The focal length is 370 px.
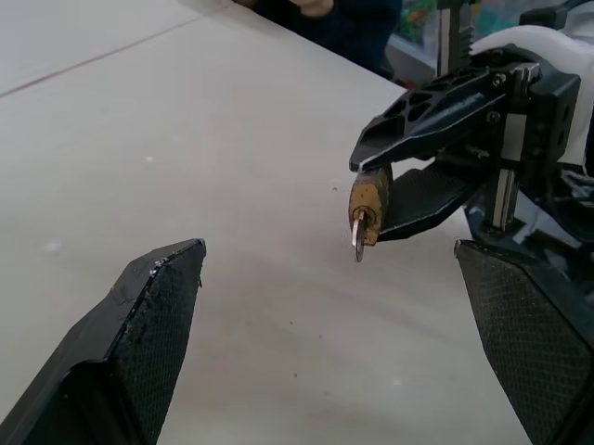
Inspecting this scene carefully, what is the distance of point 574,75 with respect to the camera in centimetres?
13.6

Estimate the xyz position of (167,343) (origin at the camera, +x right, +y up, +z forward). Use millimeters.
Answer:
(-26, -24, 73)

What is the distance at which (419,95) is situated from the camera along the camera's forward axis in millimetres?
139

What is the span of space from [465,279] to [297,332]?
108mm

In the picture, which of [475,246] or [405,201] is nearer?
[475,246]

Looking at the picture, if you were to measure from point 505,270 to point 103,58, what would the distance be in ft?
1.13

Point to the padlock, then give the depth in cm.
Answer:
(370, 207), 11.4 cm

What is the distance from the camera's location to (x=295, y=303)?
0.20m

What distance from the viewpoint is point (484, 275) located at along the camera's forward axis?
0.281 feet

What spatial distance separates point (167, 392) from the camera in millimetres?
72

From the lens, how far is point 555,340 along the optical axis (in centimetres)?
6.3

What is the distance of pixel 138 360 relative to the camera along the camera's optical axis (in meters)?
0.06

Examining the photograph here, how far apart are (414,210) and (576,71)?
0.10m

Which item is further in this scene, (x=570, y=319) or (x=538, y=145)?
(x=538, y=145)

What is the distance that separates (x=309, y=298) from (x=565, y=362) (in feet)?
0.50

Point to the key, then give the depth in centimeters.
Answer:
(359, 237), 11.6 centimeters

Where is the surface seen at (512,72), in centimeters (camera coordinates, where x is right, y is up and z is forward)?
(8.0, 5.6, 13.3)

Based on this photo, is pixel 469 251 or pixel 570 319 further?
pixel 469 251

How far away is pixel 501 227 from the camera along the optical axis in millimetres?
166
